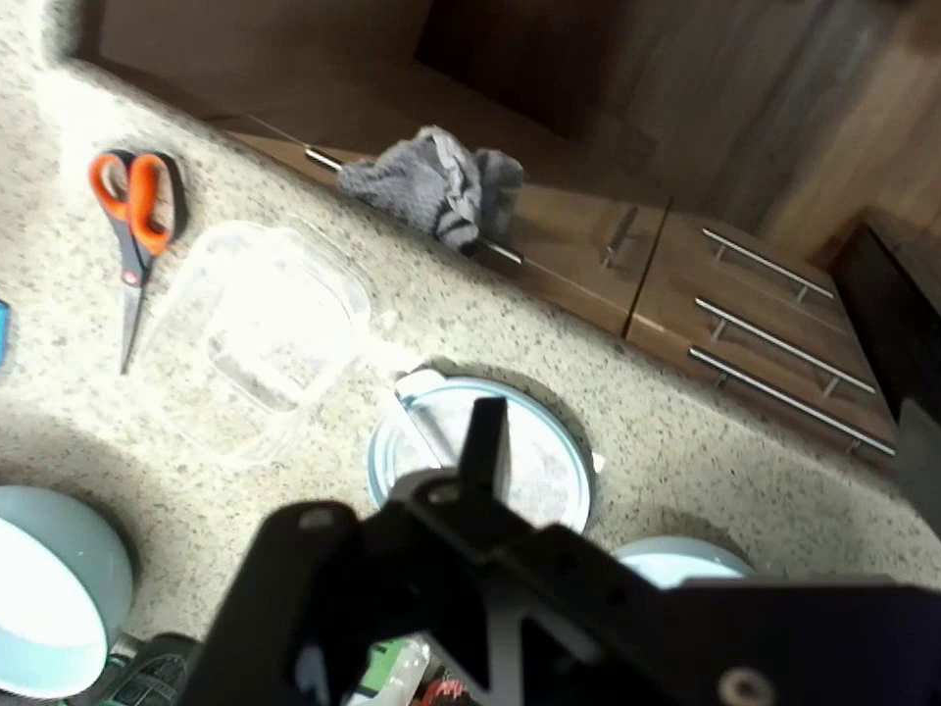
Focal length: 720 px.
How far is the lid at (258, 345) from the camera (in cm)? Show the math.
Actual size: about 14.7 cm
Endpoints: (172, 285), (324, 391)
Size in pixels = sqrt((324 - 172)^2 + (391 - 285)^2) = 185 px
Depth = focal length * actual size / size in pixels = 720 * 14.7 / 185 = 57.2 cm
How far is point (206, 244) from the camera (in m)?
0.556
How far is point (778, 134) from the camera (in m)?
1.238
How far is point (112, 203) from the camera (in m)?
0.546
